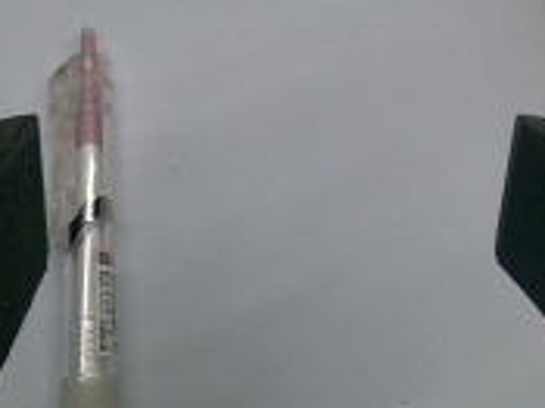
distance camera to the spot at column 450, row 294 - 17 centimetres
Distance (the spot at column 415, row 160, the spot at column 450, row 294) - 4 centimetres
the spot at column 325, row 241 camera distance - 17 centimetres
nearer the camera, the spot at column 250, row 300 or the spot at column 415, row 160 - the spot at column 250, row 300
